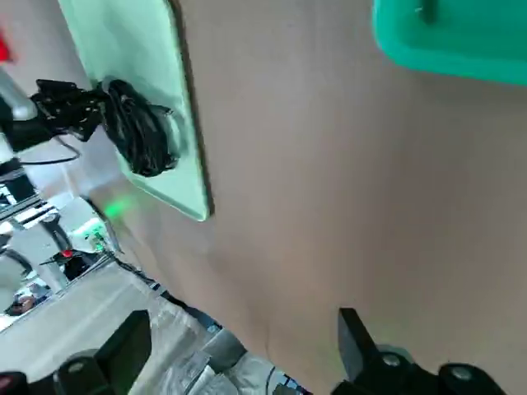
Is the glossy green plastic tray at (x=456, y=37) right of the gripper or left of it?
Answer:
right
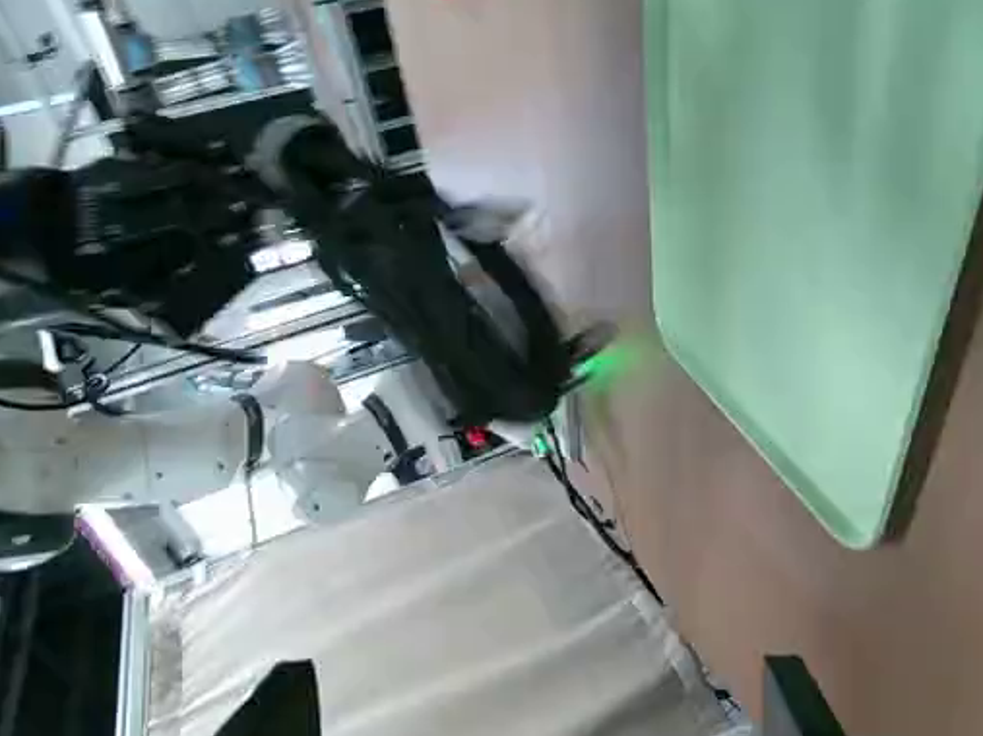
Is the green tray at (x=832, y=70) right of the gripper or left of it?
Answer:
right
